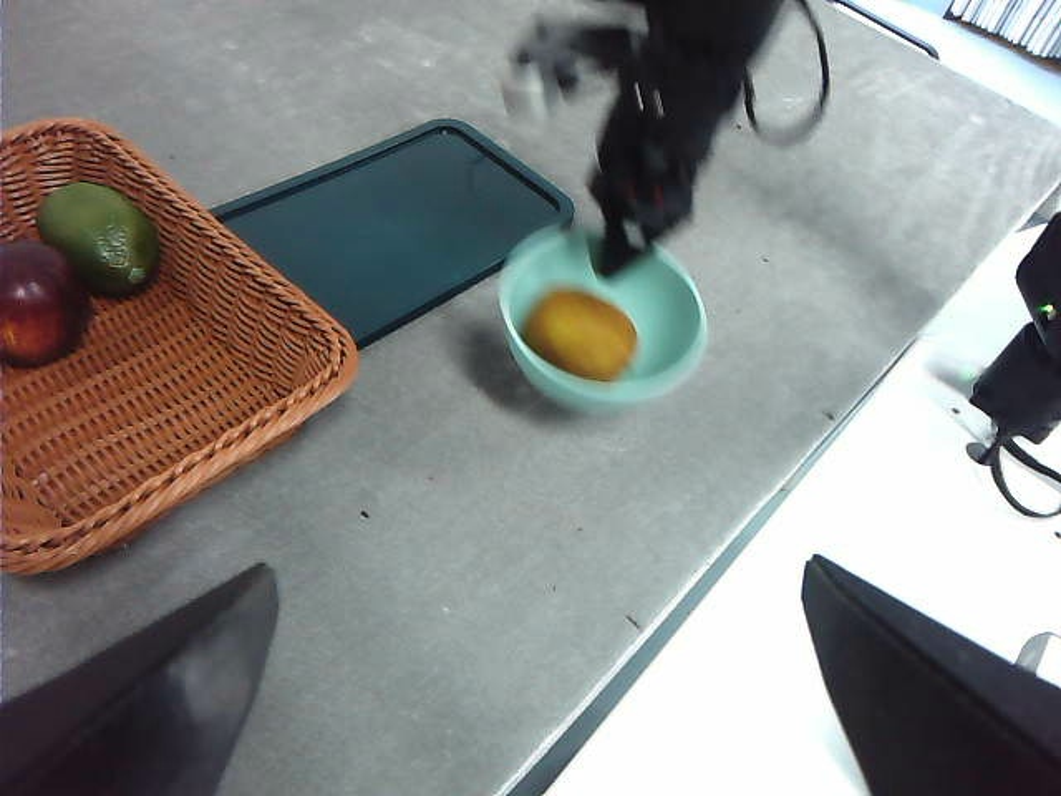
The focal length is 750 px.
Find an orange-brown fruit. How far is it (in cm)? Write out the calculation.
Location: (581, 332)
Edges: (531, 311), (634, 358)
Apparent span = sqrt((634 - 531)**2 + (358 - 311)**2) = 113 px
True span ~ 7.0 cm
Distance = focal length * true span / apparent span = 750 * 7.0 / 113 = 46.5 cm
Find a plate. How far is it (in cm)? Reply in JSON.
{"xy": [400, 218], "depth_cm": 57.4}
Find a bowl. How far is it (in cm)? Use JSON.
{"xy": [680, 317], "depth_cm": 47.8}
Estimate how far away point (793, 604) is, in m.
0.427
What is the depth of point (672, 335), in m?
0.479
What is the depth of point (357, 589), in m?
0.391
